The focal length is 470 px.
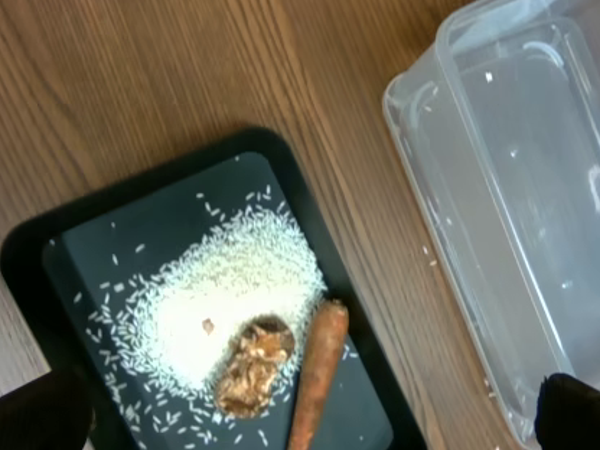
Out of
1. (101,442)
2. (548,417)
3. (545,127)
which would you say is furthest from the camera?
(545,127)

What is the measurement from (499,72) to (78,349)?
374mm

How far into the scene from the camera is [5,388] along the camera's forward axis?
307 millimetres

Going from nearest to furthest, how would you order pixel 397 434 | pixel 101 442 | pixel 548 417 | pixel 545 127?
pixel 548 417 → pixel 101 442 → pixel 397 434 → pixel 545 127

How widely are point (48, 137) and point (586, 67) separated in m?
0.419

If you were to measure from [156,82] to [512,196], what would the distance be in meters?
0.286

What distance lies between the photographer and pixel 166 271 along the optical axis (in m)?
0.326

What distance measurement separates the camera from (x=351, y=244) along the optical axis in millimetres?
352

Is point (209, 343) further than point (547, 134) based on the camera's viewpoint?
No

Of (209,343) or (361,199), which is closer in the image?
(209,343)

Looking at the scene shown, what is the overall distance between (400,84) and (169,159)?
17.9 centimetres

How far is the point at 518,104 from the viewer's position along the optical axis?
0.375m

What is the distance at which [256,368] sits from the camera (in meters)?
0.323

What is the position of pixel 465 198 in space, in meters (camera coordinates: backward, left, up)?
(-0.326, -0.116, 0.019)

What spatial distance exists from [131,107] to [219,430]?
0.766 ft

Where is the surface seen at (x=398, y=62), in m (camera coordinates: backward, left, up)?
(-0.364, -0.078, 0.127)

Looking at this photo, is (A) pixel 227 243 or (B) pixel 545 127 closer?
(A) pixel 227 243

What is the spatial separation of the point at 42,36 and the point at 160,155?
0.108 metres

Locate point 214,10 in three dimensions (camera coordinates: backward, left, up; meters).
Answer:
(-0.339, 0.061, 0.154)

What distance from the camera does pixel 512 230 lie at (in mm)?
256

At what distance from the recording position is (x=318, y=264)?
0.346 metres

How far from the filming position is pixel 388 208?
14.12 inches

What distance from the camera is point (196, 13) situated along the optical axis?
33.6 cm
